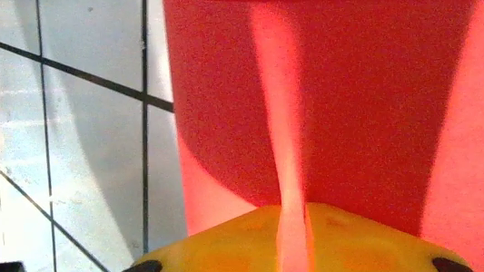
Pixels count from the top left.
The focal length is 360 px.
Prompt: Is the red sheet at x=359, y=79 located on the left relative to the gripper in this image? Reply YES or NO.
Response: NO

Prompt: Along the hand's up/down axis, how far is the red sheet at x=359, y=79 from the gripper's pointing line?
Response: Approximately 4.1 cm up.

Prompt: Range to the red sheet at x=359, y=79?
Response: It's 7.6 cm away.

